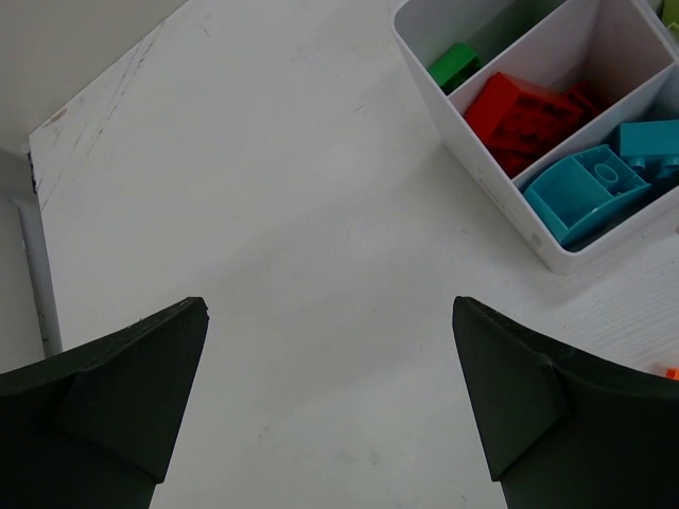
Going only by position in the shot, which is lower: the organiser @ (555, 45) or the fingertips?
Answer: the fingertips
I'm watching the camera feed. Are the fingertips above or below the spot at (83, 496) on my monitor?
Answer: above
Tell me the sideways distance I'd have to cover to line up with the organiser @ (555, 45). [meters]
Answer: right by 0.120 meters
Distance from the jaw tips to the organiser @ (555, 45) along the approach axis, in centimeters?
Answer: 14.5 centimeters
